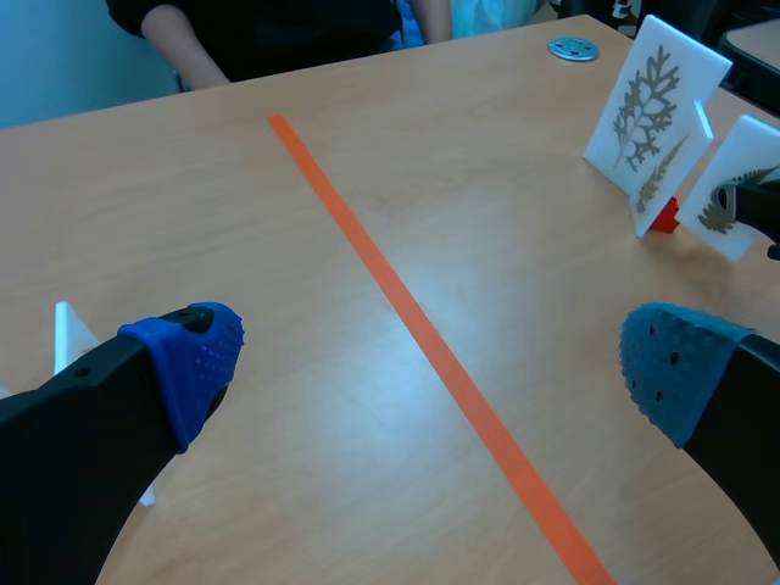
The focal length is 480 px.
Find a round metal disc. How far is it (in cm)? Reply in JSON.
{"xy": [567, 48], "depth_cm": 68.3}
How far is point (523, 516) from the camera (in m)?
0.29
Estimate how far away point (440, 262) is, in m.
0.42
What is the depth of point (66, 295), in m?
0.38
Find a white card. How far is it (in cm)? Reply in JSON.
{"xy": [670, 72], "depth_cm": 41.7}
